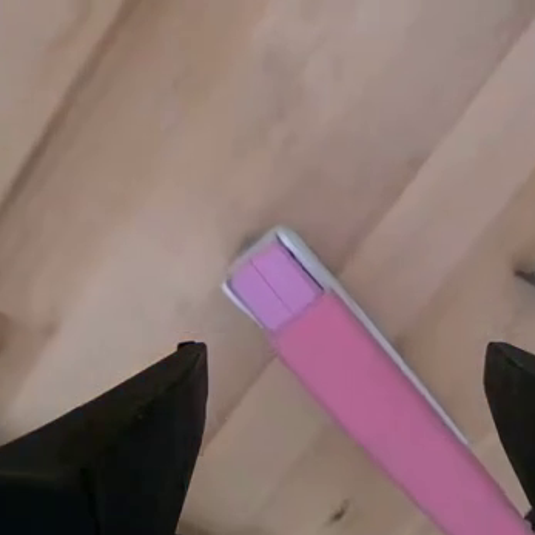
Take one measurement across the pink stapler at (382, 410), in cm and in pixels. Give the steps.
Actual size ≈ 3.3 cm
Opposite edges: (352, 437), (419, 380)
Size in pixels = √((419 − 352)² + (437 − 380)²) = 88 px
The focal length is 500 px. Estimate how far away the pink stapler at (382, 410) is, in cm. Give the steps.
Distance from the camera = focal length × actual size ÷ size in pixels = 500 × 3.3 ÷ 88 = 18.8 cm
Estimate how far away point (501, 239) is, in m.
0.234
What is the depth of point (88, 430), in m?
0.067
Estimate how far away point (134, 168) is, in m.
0.198
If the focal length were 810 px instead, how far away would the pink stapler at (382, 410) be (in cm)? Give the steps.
Distance from the camera = focal length × actual size ÷ size in pixels = 810 × 3.3 ÷ 88 = 30.4 cm
